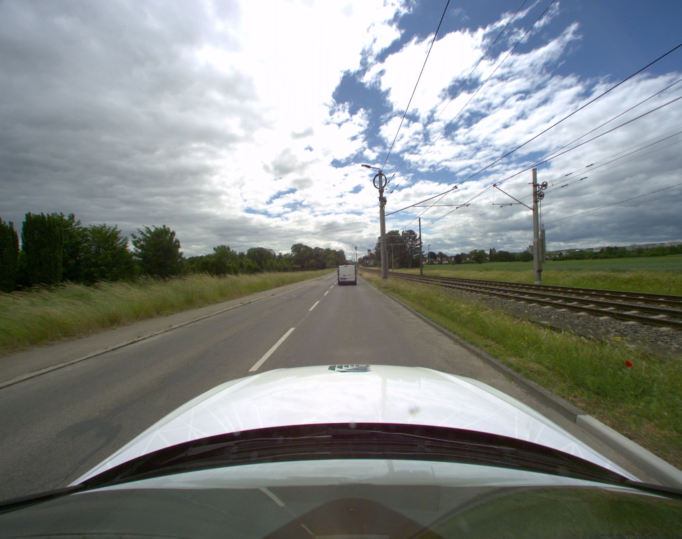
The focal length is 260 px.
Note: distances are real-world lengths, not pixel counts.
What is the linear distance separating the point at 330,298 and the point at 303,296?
2369 millimetres

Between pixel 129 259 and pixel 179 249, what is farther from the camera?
pixel 179 249

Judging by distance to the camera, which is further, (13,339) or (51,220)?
(51,220)

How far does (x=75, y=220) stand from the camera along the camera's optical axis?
14.2m

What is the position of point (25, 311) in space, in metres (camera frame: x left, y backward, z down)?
(7.77, -6.18, 1.04)

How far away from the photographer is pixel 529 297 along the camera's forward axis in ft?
39.5

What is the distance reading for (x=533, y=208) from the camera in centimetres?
1894

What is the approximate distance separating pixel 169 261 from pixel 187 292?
7476 mm

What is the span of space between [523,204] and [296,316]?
18.9 meters

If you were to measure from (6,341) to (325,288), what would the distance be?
17.4 metres

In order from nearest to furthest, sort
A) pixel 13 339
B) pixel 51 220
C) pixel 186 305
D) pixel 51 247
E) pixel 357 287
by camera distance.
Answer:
pixel 13 339 < pixel 186 305 < pixel 51 247 < pixel 51 220 < pixel 357 287

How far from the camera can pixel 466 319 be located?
6225mm

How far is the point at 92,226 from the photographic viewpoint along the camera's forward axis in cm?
1512

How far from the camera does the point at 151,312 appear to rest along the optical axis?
9237mm

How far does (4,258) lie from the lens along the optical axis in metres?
11.0

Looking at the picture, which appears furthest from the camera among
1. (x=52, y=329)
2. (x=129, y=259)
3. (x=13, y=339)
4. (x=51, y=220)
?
(x=129, y=259)

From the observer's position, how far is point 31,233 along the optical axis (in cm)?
1183

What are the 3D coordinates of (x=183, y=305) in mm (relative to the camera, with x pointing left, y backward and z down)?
(7077, -11117, 1606)

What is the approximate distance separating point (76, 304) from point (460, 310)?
1079 centimetres

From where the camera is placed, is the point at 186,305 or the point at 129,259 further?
the point at 129,259

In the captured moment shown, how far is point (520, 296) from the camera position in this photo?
498 inches

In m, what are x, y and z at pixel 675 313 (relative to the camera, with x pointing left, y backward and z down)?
(-8.82, -6.82, 1.19)

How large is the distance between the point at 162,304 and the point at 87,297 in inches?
93.5
